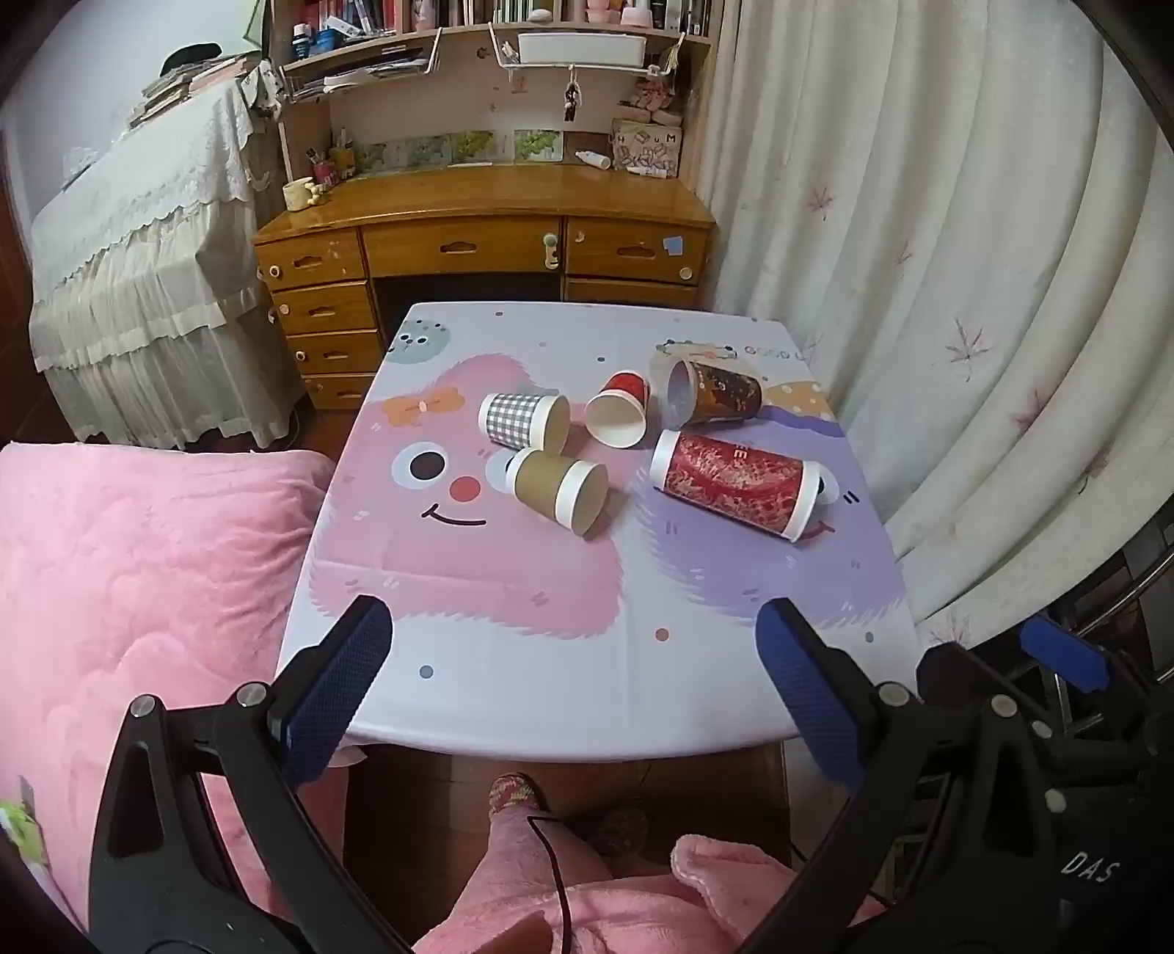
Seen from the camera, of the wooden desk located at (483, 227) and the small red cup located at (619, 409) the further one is the wooden desk.
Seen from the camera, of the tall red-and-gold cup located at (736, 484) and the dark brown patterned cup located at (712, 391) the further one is the dark brown patterned cup.
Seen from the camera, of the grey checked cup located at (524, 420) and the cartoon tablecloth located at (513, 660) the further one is the grey checked cup.
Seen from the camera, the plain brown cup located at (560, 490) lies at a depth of 49.4 centimeters.
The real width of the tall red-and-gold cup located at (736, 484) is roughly 8.4 centimeters.
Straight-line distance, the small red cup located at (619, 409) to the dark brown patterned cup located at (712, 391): 13.2 centimeters.
